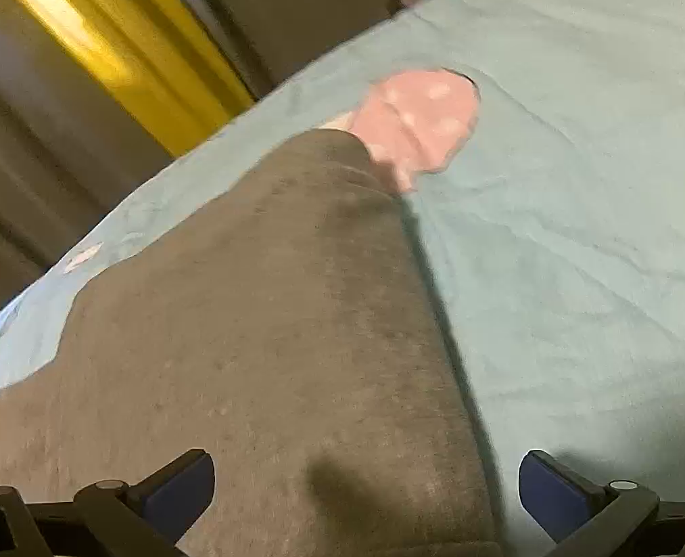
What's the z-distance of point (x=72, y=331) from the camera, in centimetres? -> 33.7 cm
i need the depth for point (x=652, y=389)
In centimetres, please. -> 15.0 cm
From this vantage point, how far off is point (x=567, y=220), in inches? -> 8.5 in
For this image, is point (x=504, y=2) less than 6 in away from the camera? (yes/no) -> No
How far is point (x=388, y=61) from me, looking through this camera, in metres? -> 0.404 m
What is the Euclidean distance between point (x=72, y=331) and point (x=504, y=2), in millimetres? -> 435 mm
